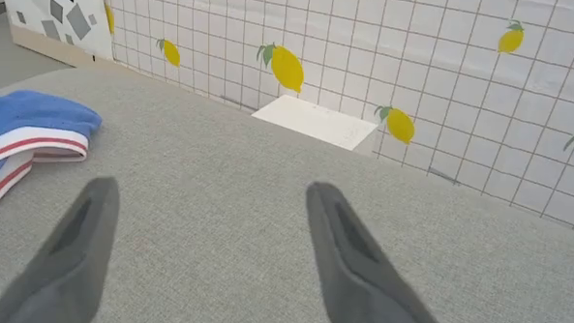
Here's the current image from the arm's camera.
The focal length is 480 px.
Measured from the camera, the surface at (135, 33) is 117.3 cm away.
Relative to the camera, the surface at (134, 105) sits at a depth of 47.0 cm.
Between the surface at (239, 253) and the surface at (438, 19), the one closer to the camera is the surface at (239, 253).
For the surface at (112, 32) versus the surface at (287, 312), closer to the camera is the surface at (287, 312).
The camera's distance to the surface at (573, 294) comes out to 31.3 cm.
